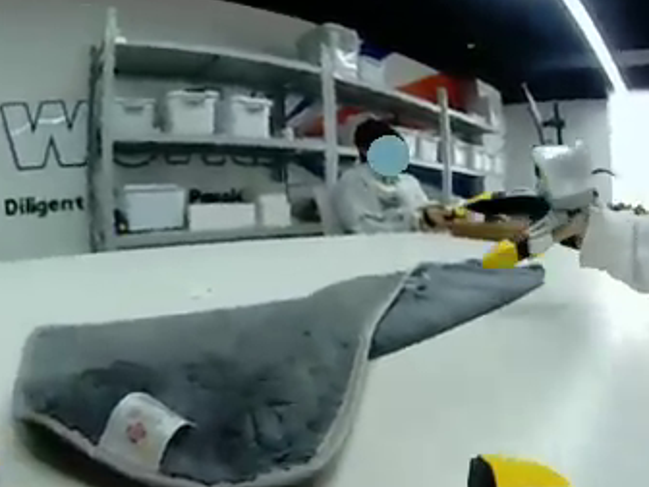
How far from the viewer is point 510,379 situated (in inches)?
10.18

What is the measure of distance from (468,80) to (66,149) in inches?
200.07

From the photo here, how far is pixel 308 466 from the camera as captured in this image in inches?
5.92

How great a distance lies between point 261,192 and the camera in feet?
10.55

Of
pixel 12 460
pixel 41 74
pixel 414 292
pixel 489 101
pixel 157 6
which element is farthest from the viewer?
pixel 489 101

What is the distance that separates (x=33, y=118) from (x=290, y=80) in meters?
1.85

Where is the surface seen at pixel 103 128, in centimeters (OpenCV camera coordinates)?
(-109.2, -61.9, 181.7)

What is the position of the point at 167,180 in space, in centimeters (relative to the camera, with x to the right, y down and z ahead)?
(-107.9, -45.5, 269.0)

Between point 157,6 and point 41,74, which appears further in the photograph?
point 157,6

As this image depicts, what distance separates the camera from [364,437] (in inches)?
7.49

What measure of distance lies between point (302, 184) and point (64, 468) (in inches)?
130.53

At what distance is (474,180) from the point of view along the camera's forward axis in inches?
205.75

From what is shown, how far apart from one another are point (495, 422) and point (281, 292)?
1.144ft

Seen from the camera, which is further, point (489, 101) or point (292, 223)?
point (489, 101)

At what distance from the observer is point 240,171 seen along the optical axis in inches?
121.19

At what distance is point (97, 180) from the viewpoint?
7.460 ft

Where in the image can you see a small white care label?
(143, 429)

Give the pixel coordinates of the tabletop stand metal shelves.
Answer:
(201,142)

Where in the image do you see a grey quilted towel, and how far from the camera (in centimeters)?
(221, 379), 21.9 centimeters

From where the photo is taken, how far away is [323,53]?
2702 millimetres
